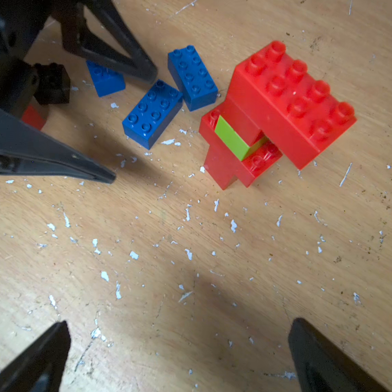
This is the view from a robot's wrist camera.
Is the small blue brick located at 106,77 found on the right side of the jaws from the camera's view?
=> no
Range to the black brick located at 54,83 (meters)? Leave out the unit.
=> 0.231
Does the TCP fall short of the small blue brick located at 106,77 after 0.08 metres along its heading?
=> yes
